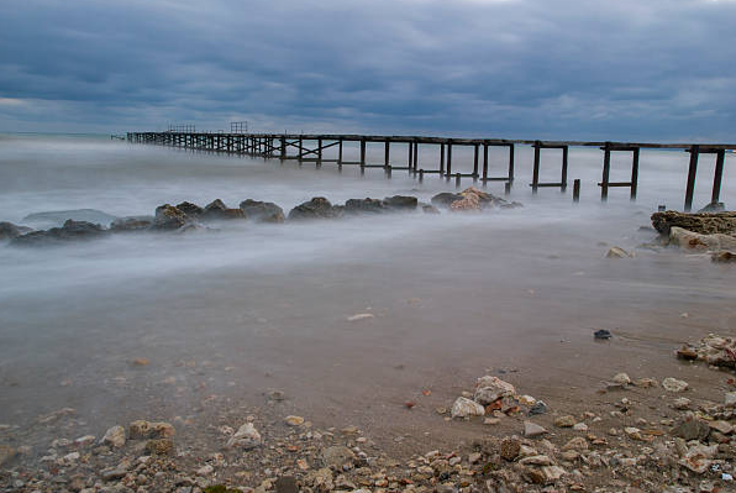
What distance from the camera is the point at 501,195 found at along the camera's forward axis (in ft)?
63.8

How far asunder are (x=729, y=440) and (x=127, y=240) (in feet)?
27.3

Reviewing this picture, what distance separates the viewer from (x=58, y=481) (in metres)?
2.11

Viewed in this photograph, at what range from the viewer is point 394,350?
11.6 ft

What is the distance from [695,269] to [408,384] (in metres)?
4.97

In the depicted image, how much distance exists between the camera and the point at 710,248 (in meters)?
7.52

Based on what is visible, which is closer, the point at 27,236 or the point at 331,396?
the point at 331,396

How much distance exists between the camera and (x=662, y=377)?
3028 millimetres

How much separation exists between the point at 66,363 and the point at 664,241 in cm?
800

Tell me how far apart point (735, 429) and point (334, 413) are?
1.80 m

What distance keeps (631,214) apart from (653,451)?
13.4 m

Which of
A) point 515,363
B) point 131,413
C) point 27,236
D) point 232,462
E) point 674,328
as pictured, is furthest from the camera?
point 27,236

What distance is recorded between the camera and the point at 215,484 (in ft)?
6.75

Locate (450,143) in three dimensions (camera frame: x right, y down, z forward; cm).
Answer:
(319, -399, 2052)

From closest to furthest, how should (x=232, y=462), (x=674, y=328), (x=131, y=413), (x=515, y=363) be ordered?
(x=232, y=462) < (x=131, y=413) < (x=515, y=363) < (x=674, y=328)

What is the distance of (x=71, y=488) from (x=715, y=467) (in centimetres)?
248

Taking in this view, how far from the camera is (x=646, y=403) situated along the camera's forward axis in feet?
8.76

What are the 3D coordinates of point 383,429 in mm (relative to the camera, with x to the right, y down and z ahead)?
(73, 859, 2486)

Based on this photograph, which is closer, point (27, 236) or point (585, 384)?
point (585, 384)

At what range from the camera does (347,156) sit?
7719 cm

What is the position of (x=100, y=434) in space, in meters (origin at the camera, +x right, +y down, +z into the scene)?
(-1.25, 0.88, 2.46)

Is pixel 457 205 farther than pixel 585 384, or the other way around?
pixel 457 205

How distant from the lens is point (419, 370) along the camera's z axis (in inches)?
126
